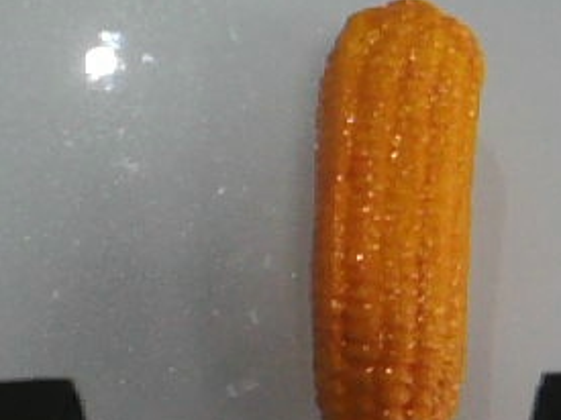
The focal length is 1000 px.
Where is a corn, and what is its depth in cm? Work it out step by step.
Location: (402, 76)
Endpoints: (314, 243), (467, 253)
Span in pixels = √((467 - 314)² + (253 - 243)²) = 153 px
Physical span ≈ 4.0 cm
Depth = focal length · physical span / span in pixels = 1000 · 4.0 / 153 = 26.1 cm
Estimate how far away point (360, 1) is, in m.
0.332
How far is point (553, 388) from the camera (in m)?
0.107
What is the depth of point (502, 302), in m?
0.289
